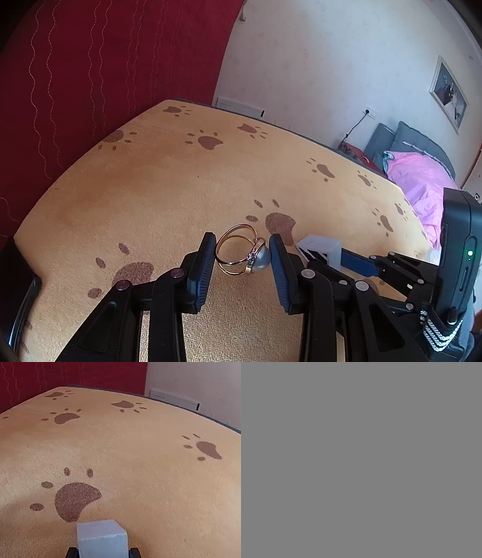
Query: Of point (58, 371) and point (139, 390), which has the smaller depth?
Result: point (58, 371)
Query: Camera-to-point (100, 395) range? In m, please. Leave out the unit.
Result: 0.39
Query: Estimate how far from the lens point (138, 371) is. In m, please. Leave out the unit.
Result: 1.19
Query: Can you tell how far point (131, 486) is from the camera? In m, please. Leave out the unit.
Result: 0.18
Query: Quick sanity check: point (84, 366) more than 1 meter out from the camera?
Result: No.
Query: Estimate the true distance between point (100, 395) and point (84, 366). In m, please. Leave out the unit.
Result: 0.29
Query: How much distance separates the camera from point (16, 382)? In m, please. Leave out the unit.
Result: 0.36
